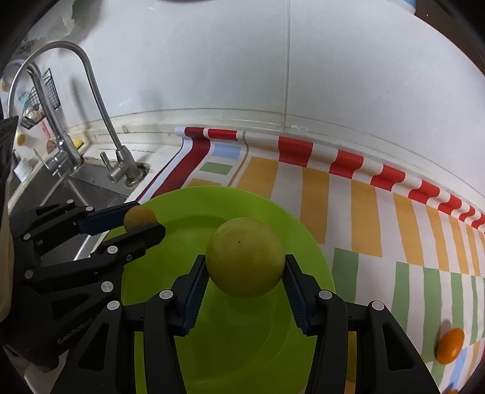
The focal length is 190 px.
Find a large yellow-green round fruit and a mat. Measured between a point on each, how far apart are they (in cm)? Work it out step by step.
Large yellow-green round fruit: at (245, 256), depth ≈ 9.0 cm
Mat: at (364, 212), depth ≈ 18.7 cm
Difference across the image ≈ 14.0 cm
Depth difference = 18.7 − 9.0 = 9.7 cm
Straight-line distance = √(difference across the image² + depth difference²) = √(14.0² + 9.7²) = 17.0 cm
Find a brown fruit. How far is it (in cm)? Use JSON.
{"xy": [137, 216], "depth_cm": 12.8}
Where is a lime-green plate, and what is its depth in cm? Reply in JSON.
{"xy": [242, 348], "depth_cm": 11.0}
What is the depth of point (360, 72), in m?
0.13
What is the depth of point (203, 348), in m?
0.11
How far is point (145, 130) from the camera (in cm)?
28.7
